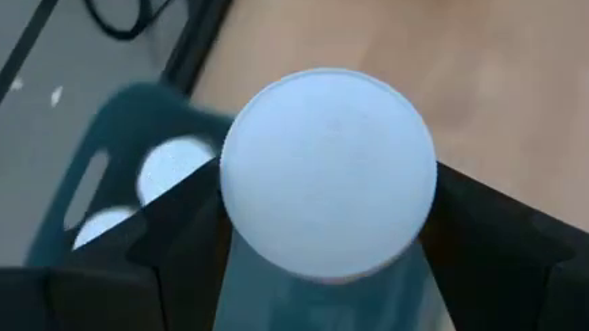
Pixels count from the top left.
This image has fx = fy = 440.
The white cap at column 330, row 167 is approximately 4.4 cm in width.
